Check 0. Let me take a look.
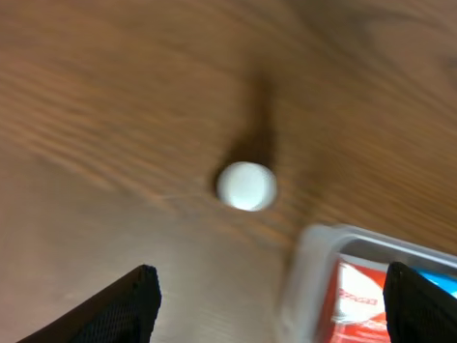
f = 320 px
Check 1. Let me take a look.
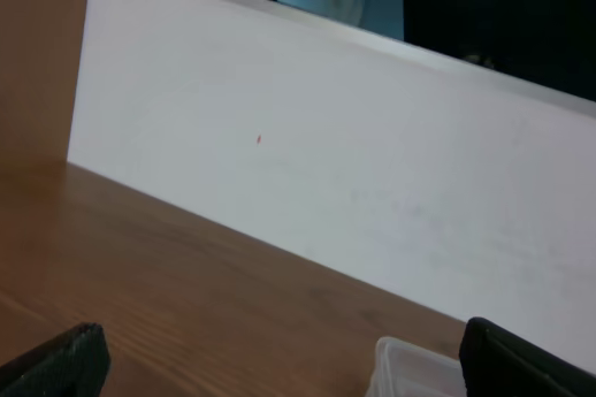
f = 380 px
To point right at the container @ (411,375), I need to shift 12 centimetres to the right and 20 centimetres down.
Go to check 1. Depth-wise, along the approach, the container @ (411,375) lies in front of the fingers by 16 centimetres.
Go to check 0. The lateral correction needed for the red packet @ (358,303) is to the right.
